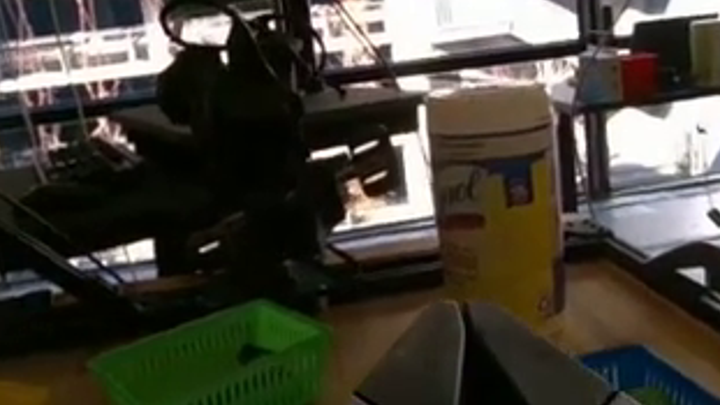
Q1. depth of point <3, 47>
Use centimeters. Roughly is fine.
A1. 339 cm

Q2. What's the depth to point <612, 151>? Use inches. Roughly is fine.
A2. 142 in

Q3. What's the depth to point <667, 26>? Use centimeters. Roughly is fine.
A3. 240 cm

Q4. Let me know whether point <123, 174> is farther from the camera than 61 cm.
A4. yes

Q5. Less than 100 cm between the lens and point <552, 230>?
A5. yes

